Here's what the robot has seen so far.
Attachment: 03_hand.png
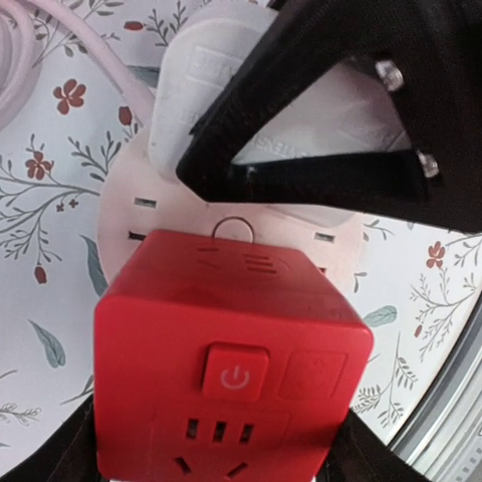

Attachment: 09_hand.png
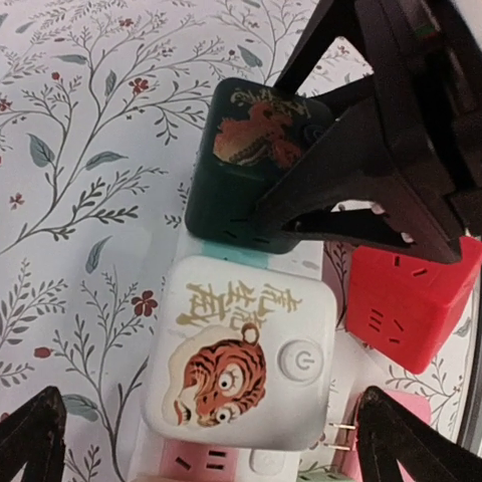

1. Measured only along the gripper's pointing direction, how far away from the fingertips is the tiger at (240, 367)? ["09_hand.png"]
0.2 in.
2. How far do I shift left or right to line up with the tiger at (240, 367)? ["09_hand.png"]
It comes to 0.3 in right.
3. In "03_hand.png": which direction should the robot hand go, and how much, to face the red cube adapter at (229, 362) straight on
Shift 0.1 in right and 1.5 in up.
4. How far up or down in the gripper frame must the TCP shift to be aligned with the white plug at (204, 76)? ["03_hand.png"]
It's 3.5 in up.
